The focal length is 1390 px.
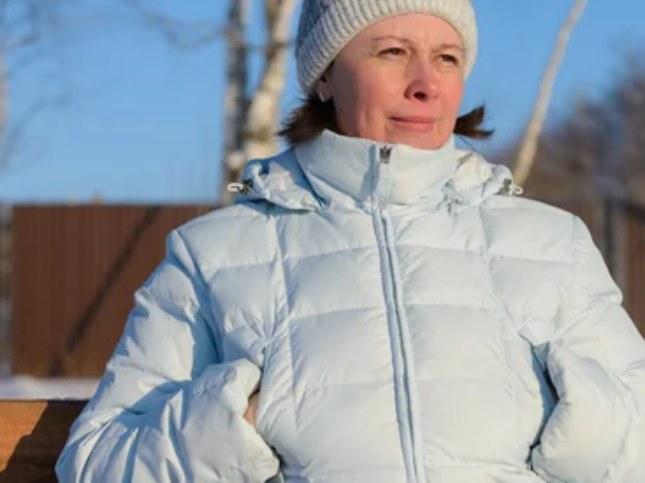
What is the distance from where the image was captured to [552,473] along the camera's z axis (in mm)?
1737

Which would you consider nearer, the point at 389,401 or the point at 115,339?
the point at 389,401

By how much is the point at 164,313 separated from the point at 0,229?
1266 cm

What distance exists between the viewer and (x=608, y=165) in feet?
142

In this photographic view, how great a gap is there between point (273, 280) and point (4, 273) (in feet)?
41.8

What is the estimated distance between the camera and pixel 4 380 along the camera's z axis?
14056 millimetres

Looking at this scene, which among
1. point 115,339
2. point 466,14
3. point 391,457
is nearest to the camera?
point 391,457

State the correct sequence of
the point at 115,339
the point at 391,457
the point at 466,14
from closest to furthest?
the point at 391,457
the point at 466,14
the point at 115,339

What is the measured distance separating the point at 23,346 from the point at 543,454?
1290cm

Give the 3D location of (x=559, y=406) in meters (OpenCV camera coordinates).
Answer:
(0.29, 0.20, 1.71)

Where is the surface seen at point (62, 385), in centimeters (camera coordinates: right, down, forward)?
(-246, 136, 1321)

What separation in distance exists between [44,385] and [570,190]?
2782 centimetres

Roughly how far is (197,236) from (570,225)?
1.71 ft

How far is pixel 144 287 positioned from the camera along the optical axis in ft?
6.19

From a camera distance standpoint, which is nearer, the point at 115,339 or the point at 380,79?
the point at 380,79

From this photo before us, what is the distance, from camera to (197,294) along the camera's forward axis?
1.87m

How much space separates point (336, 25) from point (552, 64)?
28.2ft

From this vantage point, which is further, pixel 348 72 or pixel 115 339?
pixel 115 339

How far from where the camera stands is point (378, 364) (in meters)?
1.73

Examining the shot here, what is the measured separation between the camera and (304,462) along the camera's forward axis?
171 cm

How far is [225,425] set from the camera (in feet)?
5.47

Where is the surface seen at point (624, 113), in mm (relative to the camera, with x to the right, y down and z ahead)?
(9253, -3927, 42222)

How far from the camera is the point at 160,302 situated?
6.14ft
